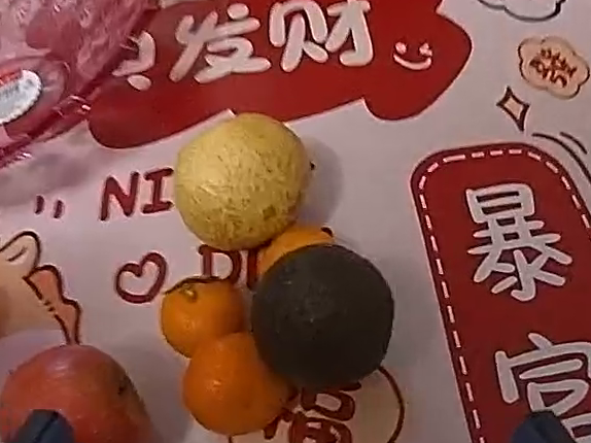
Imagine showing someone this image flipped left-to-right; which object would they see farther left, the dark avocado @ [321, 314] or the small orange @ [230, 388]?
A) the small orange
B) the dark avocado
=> B)
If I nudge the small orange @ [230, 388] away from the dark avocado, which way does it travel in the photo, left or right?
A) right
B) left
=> B)
